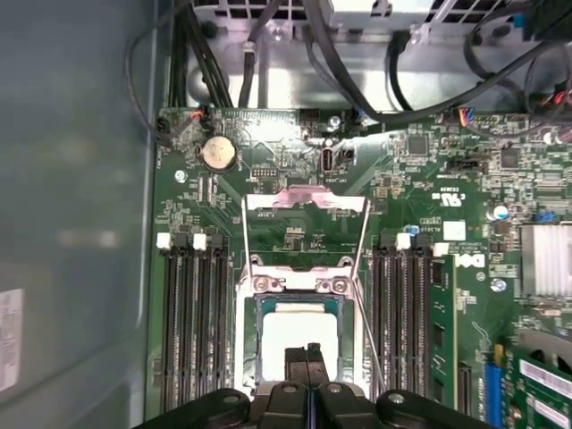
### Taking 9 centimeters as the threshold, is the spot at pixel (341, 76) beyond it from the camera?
yes

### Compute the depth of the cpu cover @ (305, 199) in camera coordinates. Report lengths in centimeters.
21.0 centimeters

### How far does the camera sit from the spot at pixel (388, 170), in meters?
0.219 meters

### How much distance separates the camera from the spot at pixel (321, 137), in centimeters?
22.1 centimeters

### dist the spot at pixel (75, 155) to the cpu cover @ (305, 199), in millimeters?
119 millimeters

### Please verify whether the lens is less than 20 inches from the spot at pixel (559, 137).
yes

